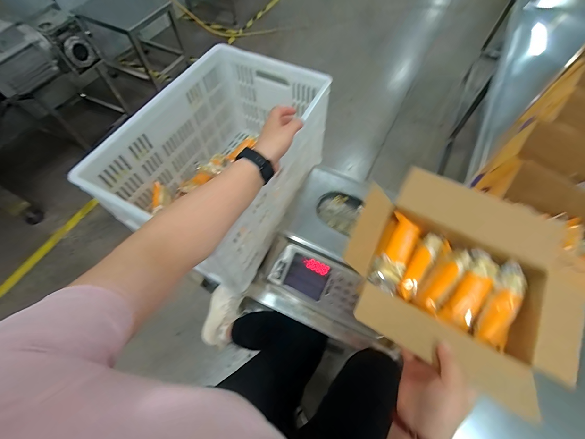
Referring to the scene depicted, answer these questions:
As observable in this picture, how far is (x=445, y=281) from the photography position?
0.386 m

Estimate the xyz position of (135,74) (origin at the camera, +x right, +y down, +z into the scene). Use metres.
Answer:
(-1.058, -0.975, 1.778)

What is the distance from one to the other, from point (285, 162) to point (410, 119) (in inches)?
57.81

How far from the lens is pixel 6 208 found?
1182mm

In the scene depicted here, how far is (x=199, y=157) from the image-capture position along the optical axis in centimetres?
72.1

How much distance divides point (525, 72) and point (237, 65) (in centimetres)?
172.0

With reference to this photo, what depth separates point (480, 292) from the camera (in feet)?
1.240

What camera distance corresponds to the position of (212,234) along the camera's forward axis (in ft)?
1.192

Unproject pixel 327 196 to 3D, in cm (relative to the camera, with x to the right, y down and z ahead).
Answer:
(8.8, -5.8, 65.8)

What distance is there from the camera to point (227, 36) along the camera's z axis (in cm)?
194.4

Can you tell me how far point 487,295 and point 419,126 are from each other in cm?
149.5

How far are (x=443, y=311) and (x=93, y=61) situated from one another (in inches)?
59.99

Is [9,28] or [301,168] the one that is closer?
[301,168]

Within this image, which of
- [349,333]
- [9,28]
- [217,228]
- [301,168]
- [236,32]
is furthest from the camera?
[236,32]

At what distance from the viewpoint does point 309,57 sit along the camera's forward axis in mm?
1845

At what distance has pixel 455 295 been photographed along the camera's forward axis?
384 millimetres

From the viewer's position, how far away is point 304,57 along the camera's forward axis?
1.855 metres

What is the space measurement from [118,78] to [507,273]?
2.251 metres

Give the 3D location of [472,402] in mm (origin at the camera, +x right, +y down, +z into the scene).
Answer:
(192, 194, 280)

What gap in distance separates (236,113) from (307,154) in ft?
0.881

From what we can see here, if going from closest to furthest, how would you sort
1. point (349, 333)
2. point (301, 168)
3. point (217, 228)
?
point (217, 228) → point (349, 333) → point (301, 168)

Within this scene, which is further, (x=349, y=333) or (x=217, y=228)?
(x=349, y=333)
